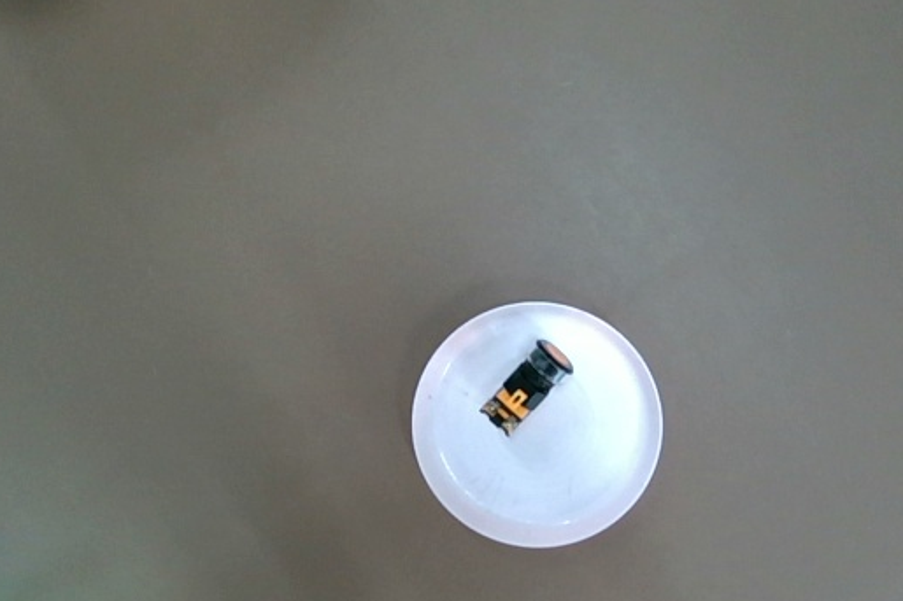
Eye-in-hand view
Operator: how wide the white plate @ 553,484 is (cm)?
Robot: About 18.3cm.
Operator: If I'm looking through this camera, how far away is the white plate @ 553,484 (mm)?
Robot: 516mm or so.
